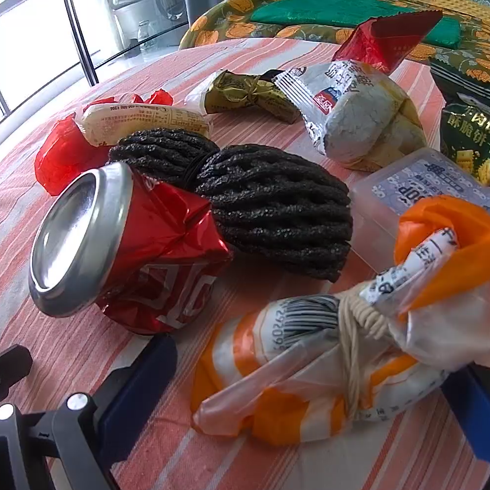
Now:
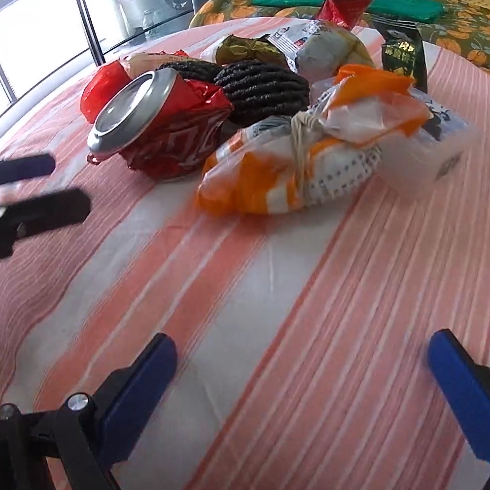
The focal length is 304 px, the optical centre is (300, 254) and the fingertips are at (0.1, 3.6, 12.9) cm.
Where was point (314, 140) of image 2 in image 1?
[376, 354]
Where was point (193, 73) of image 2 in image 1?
[166, 164]
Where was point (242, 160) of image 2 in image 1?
[261, 396]
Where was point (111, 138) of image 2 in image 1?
[55, 299]
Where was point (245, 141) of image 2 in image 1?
[262, 357]
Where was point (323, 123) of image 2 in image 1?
[397, 339]
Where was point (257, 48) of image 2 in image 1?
[259, 91]
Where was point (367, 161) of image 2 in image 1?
[448, 373]
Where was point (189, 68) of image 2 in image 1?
[160, 149]
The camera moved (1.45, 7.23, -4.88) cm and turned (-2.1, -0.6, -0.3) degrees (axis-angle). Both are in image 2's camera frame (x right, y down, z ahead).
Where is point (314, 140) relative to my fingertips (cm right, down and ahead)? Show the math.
In image 1: (376, 354)
Lens distortion: small
Without the rotation = (376, 354) rotated by (2.1, 0.6, 0.3) degrees = (378, 342)
Shift in y = 342 - 140 = 202 px
Pixels from centre = 342 - 254 = 88 px
Depth = (focal length * move down - pixels from centre * move ahead) / shift = (304 * 7.23 - 88 * (-4.88)) / 202 = (2197.92 - (-429.44)) / 202 = 2627.36 / 202 = 13.0 cm
Right of the camera ≈ 0.6 cm
Down from the camera ≈ -5.1 cm
From the fingertips = (right, down, depth) - fingertips = (0.6, -5.1, 13.0) - (0.1, 3.6, 12.9) = (0.5, -8.7, 0.1) cm
If I closed now, would that point be between the fingertips? no
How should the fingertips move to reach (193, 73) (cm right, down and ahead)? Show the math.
In image 1: (166, 164)
Lens distortion: too large to triangulate
Estimated depth ≈ 15.9 cm
Right of the camera ≈ -6.7 cm
Down from the camera ≈ -11.5 cm
From the fingertips = (right, down, depth) - fingertips = (-6.7, -11.5, 15.9) - (0.1, 3.6, 12.9) = (-6.8, -15.1, 3.0) cm
If I closed now, would that point be between the fingertips? no
